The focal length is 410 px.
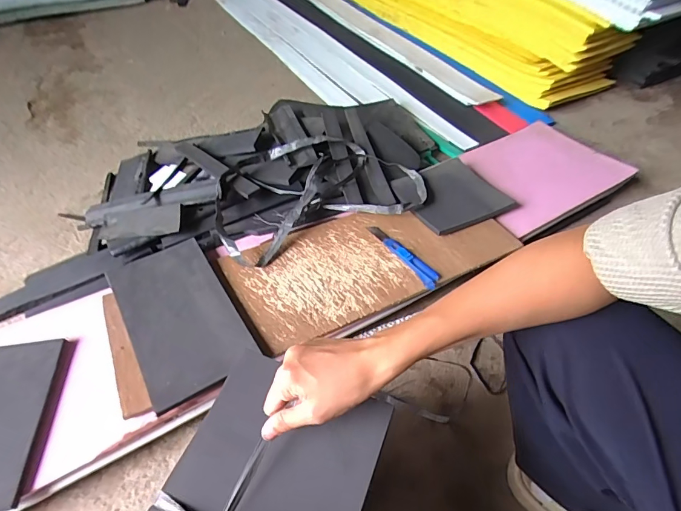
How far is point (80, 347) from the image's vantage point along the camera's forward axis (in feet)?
2.022

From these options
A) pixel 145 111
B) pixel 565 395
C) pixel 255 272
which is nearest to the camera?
pixel 565 395

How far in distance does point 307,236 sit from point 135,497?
47.3 centimetres

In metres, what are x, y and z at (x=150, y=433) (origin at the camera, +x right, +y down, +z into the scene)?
(-0.254, 0.238, 0.545)

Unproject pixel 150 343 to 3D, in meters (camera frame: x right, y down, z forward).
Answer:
(-0.275, 0.127, 0.591)

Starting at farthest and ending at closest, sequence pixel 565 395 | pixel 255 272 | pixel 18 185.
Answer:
pixel 18 185, pixel 255 272, pixel 565 395

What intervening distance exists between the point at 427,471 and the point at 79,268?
669 millimetres

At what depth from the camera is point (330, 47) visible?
4.630 feet

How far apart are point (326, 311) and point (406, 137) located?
59.4 cm

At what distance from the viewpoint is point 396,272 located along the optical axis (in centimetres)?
70.7

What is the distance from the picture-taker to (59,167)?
98.4 cm

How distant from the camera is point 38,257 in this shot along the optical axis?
2.611ft

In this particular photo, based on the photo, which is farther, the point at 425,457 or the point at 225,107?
the point at 225,107

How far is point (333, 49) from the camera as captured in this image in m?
1.390

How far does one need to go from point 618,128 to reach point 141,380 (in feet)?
4.324

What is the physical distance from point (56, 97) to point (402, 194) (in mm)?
1094

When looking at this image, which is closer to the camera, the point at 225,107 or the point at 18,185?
the point at 18,185

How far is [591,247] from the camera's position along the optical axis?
0.300m

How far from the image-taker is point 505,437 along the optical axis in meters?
0.585

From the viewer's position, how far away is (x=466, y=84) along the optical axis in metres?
1.189

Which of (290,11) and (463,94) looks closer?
(463,94)

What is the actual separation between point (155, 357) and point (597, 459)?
538 mm

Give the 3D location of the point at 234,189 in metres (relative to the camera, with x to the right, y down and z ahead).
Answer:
(-0.203, -0.128, 0.783)
